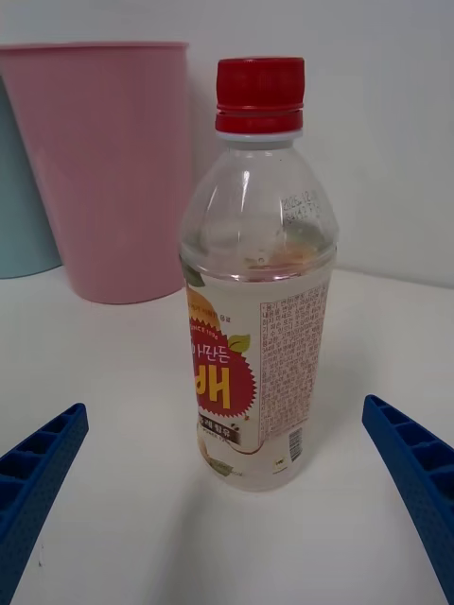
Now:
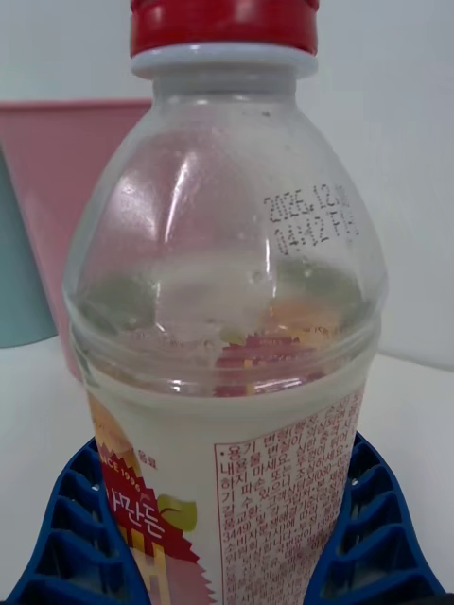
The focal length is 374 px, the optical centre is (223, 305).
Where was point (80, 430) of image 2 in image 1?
[84, 328]
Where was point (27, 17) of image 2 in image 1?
out of view
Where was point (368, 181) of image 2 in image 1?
[320, 111]
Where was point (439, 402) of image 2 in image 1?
[380, 297]
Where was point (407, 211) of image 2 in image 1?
[352, 136]
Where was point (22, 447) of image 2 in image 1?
[36, 341]
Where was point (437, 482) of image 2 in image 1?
[371, 346]
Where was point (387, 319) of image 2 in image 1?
[340, 234]
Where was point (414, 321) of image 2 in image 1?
[362, 235]
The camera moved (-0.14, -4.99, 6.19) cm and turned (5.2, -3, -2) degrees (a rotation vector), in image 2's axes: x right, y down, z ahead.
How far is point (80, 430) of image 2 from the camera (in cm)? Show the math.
In image 1: (84, 328)
Lens distortion: small
Corrected for the turn = (84, 328) rotated by (-5.2, 3, 2) degrees = (103, 357)
Parallax in y = 357 - 430 = -73 px
Pixels from centre = 357 - 305 = 52 px
Depth = (focal length * move down - pixels from centre * move ahead) / parallax = (374 * (-4.99) - 52 * 6.19) / (-73) = (-1866.26 - 321.88) / (-73) = -2188.14 / (-73) = 30.0 cm
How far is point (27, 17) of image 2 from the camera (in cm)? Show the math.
In image 1: out of view, so can't triangulate
Depth: about 38.3 cm
